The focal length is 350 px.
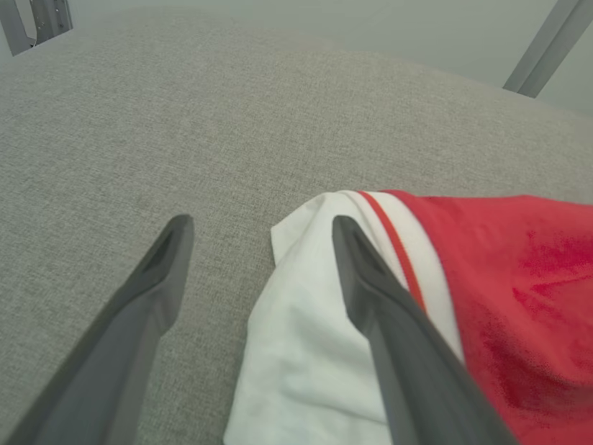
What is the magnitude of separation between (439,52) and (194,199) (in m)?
0.69

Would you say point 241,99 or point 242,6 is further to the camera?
point 242,6

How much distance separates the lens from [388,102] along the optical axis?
0.29 meters

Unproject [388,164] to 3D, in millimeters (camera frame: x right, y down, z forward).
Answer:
(58, -37, 229)

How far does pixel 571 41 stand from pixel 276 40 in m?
0.62

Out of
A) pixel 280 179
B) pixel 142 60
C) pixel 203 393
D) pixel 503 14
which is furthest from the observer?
pixel 503 14

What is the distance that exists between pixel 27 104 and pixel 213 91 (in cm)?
12.2

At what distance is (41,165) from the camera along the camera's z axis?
17.2 cm

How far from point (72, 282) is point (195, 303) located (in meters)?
0.05

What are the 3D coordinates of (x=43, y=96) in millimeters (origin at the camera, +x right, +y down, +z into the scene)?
(-167, -84, 209)

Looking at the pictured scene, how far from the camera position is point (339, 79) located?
0.980 feet

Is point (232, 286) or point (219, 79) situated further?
point (219, 79)

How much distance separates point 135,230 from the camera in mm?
160

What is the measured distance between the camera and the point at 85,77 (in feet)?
0.76

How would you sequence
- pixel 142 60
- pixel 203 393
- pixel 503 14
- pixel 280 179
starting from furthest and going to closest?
pixel 503 14, pixel 142 60, pixel 280 179, pixel 203 393

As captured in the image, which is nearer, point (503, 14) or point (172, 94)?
point (172, 94)

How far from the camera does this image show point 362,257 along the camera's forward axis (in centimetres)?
9.4

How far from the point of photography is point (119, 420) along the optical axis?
2.35 inches

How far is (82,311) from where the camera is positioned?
0.436 feet

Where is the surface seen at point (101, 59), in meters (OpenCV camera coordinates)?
(-0.151, -0.127, 0.252)

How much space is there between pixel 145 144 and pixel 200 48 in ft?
0.46

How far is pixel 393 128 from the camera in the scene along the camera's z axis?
0.26 metres

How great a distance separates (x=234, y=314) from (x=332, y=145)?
0.430 feet
